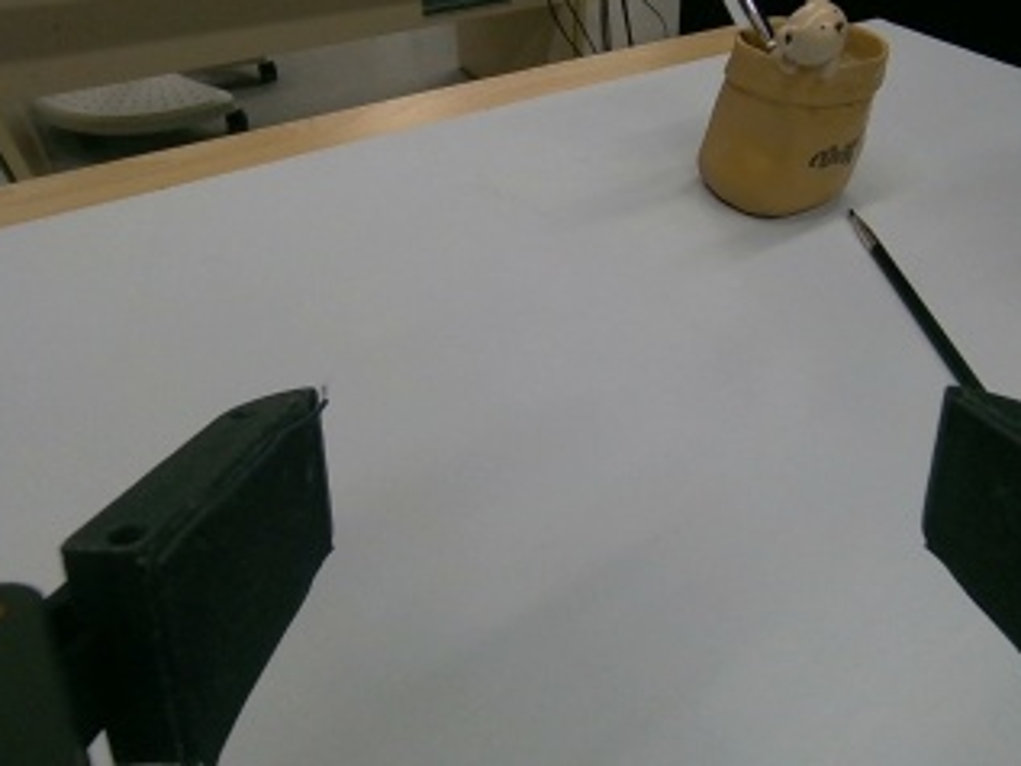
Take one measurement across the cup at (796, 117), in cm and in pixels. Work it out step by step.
Physical size ≈ 7.7 cm
Edge pixels: (718, 95), (864, 137)
Apparent size = √((864 − 718)² + (137 − 95)²) = 152 px
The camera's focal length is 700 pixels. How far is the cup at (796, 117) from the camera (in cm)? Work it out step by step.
Depth = focal length × physical size ÷ apparent size = 700 × 7.7 ÷ 152 = 35.5 cm
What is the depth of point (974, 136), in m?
0.45
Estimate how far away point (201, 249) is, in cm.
33.7
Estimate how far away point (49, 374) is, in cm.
27.2
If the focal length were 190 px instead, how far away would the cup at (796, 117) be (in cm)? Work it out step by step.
Depth = focal length × physical size ÷ apparent size = 190 × 7.7 ÷ 152 = 9.6 cm
